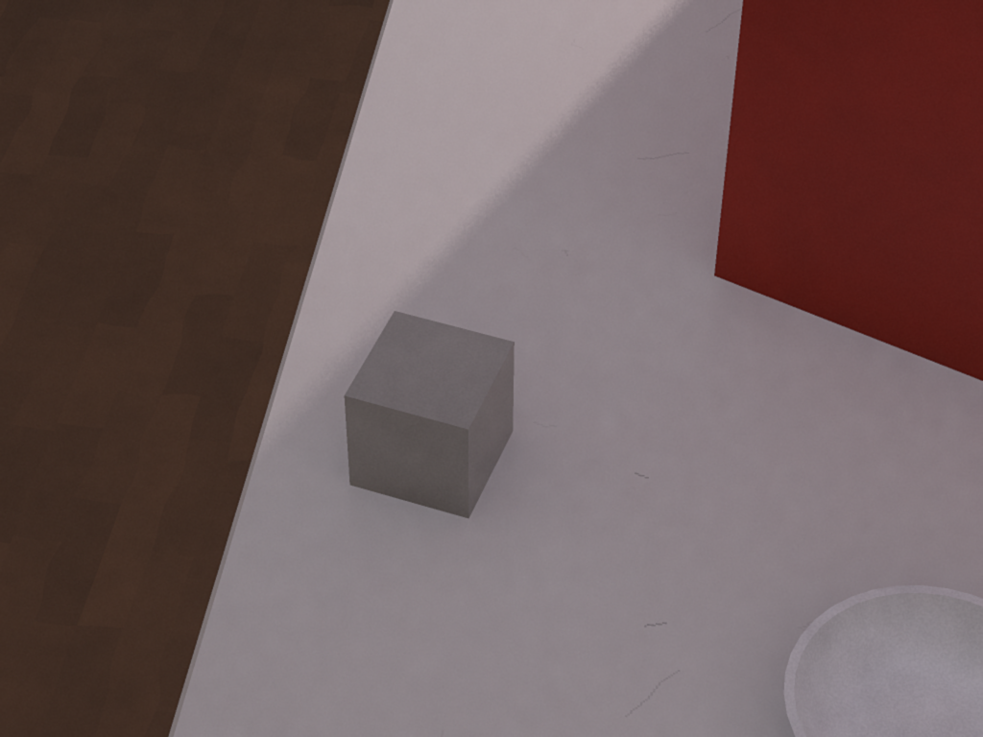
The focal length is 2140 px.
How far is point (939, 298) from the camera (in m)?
0.73
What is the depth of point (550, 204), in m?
0.81
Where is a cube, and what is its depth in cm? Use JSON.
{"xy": [430, 414], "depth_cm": 67.3}
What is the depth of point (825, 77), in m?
0.70
